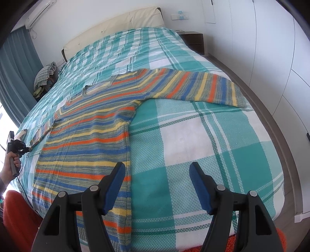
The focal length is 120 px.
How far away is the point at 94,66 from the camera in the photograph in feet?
2.687

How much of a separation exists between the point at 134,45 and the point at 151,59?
0.704 m

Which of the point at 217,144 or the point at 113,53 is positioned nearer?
the point at 217,144

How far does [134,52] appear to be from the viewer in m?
0.747

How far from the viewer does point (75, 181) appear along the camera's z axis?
182 millimetres

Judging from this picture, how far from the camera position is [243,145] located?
0.157 meters

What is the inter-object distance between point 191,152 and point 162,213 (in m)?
0.100

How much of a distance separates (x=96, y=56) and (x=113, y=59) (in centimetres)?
58.1

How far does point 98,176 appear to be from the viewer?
18.2cm

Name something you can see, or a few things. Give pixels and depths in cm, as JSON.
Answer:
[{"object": "nightstand", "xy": [193, 41], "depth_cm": 113.6}, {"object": "striped sweater", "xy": [91, 123], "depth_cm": 27.8}]

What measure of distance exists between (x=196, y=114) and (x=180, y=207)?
16.4 centimetres

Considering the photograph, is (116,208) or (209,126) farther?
(209,126)

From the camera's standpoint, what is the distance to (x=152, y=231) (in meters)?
0.121

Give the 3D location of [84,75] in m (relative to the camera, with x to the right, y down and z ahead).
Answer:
(-0.527, -0.412, 0.689)

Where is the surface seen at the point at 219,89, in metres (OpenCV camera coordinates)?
(0.151, -0.103, 0.244)

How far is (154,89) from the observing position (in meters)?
0.293

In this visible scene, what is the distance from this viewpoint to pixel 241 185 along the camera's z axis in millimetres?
123
